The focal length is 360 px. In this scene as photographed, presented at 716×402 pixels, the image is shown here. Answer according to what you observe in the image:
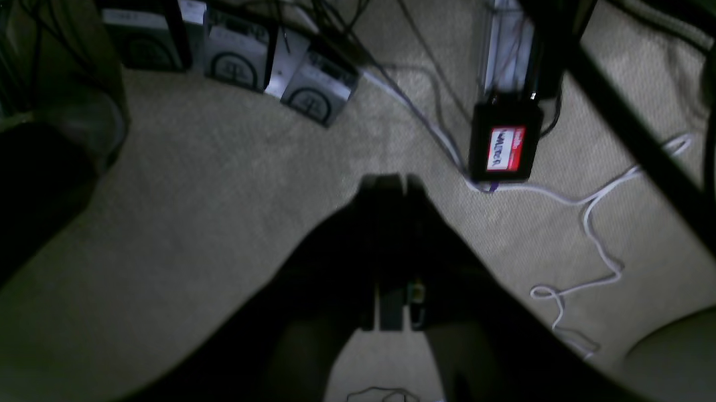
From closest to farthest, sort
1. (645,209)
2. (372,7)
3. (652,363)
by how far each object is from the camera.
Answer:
(372,7) < (645,209) < (652,363)

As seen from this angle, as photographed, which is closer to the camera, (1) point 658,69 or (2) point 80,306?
(1) point 658,69

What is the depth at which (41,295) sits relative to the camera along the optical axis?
3.542 ft

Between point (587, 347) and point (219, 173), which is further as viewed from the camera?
point (587, 347)

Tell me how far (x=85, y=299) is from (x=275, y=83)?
3.023 feet

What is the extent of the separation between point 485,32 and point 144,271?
962 millimetres

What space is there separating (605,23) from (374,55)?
36.2cm

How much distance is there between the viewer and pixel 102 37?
58.2cm

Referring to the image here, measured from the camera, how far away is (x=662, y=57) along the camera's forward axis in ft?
1.819

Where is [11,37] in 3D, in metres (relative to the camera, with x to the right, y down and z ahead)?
(-0.527, -0.249, 0.585)

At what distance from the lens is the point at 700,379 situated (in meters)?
0.920

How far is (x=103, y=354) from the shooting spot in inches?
50.36

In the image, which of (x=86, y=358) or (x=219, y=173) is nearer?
(x=219, y=173)

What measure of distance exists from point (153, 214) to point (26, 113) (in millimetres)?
279

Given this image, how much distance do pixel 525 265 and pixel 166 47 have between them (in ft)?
2.802

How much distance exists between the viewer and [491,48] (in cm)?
50.3

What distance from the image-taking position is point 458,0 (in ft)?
1.672

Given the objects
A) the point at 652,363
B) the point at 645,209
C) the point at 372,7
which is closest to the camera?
the point at 372,7

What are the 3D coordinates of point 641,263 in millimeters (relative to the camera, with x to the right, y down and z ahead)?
(702, 154, 841)

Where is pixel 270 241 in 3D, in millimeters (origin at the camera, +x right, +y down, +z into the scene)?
(-198, 92, 855)

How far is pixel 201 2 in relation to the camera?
1.706 feet

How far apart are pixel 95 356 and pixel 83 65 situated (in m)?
1.096

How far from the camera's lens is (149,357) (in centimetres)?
127.1
